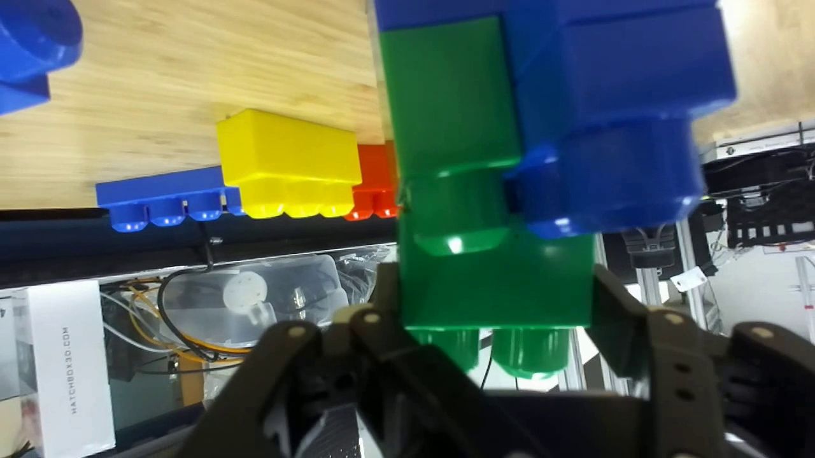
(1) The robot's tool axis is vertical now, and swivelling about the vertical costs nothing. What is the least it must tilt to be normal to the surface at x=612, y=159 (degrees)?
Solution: 87
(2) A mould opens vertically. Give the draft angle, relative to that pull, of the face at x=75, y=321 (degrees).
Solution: 5
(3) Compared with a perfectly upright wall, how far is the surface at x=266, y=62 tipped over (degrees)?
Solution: 90
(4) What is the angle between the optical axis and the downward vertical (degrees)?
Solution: 86
